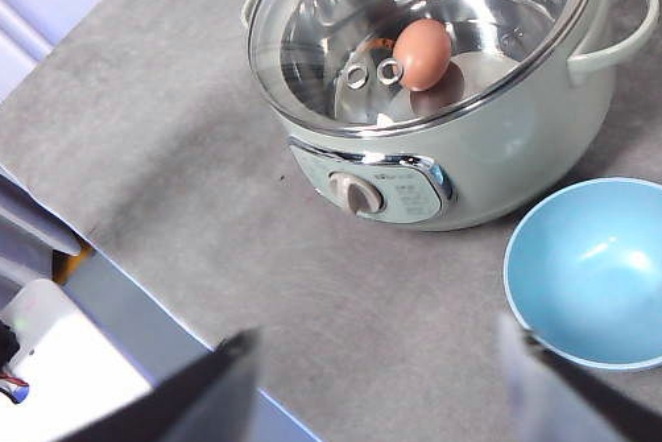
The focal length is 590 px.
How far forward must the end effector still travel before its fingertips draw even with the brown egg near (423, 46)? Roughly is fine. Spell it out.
thirty-four centimetres
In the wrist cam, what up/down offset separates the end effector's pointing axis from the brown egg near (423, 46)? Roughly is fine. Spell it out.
four centimetres up
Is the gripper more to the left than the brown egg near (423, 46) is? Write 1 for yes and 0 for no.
1
